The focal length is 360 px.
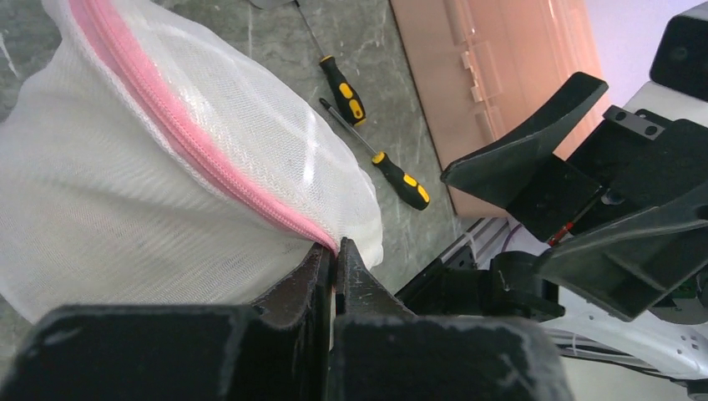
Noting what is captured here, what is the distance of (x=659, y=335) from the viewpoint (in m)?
0.405

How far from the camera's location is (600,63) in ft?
1.812

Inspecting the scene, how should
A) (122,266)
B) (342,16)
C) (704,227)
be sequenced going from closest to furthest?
(122,266), (704,227), (342,16)

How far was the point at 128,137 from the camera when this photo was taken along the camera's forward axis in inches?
4.03

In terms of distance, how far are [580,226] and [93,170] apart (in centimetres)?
25.8

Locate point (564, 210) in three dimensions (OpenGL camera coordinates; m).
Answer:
(0.136, -0.005, -0.230)

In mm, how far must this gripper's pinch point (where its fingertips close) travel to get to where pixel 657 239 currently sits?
155

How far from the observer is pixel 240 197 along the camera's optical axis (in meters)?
0.106

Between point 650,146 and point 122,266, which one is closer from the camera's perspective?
point 122,266

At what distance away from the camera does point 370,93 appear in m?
0.476

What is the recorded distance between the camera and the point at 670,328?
0.409 m

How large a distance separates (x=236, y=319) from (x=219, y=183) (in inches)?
3.00

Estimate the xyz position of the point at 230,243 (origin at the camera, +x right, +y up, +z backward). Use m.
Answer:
(-0.041, -0.013, -0.119)

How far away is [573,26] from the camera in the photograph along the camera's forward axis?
46.0 centimetres

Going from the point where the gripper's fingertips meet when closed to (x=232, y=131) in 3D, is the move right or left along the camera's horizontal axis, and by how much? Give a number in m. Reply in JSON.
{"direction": "left", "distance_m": 0.030}

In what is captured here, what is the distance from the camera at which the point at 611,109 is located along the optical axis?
0.748 feet

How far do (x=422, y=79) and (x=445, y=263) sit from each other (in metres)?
0.277

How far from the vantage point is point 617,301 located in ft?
0.603

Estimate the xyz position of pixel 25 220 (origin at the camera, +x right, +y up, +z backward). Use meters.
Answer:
(-0.107, -0.006, -0.117)

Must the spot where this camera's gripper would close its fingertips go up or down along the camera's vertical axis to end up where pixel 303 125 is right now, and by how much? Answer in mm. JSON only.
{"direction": "up", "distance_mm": 47}

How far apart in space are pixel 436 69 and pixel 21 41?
44.6 centimetres

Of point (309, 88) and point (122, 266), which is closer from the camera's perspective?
point (122, 266)

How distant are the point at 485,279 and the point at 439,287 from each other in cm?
6.3

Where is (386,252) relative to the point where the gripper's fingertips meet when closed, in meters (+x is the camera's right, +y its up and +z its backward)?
(0.047, -0.044, -0.299)

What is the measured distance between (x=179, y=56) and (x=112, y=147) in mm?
33

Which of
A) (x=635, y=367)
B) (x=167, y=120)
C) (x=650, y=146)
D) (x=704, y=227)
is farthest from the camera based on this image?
(x=635, y=367)

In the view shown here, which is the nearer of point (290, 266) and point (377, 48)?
point (290, 266)
